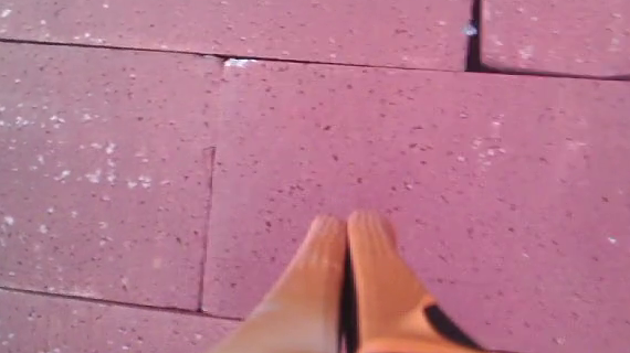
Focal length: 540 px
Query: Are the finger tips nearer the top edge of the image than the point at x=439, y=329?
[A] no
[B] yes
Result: B
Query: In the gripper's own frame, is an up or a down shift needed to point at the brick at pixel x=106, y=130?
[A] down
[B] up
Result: A
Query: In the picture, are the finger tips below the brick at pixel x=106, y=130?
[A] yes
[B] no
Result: A
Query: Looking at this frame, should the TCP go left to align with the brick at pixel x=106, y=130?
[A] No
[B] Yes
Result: B
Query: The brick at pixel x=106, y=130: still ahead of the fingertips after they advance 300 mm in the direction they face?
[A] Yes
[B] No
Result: B
